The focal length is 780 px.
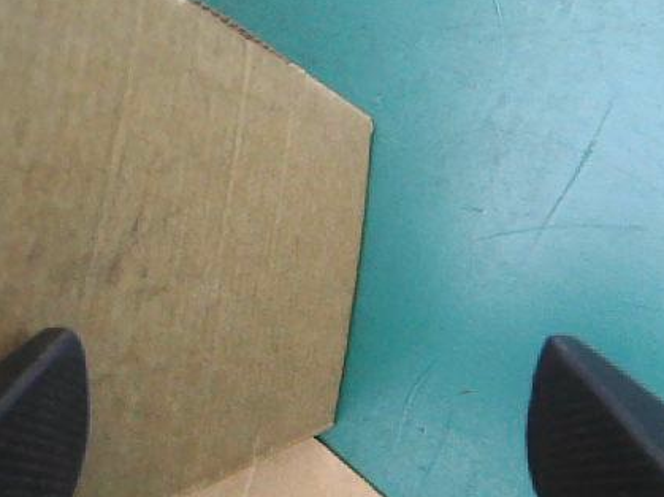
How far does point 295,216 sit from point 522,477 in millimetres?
106

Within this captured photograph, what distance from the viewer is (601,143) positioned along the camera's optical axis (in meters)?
0.238

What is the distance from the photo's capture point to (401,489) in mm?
254

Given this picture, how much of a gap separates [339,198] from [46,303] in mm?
125

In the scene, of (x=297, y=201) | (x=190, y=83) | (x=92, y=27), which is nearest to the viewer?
(x=92, y=27)

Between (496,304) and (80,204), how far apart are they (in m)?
0.153

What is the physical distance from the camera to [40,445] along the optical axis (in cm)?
10.4

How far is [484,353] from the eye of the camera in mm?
247

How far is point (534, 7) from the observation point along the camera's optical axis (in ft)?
0.803

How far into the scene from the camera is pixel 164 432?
161mm

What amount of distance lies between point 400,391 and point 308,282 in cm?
5.6

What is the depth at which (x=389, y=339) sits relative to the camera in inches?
10.11

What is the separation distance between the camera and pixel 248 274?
0.611 ft

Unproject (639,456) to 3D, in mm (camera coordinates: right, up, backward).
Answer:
(34, -23, -92)

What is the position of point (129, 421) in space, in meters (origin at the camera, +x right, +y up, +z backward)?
(-0.038, -0.032, -0.149)

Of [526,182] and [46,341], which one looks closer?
[46,341]

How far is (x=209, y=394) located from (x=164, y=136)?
0.062 metres

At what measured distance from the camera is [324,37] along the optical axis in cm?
26.7

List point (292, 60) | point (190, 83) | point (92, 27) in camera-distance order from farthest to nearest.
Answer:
point (292, 60) → point (190, 83) → point (92, 27)

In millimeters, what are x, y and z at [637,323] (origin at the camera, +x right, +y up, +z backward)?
(88, -21, -234)

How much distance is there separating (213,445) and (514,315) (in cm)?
10.7

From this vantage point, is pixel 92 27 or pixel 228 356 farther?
pixel 228 356

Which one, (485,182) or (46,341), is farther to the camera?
(485,182)
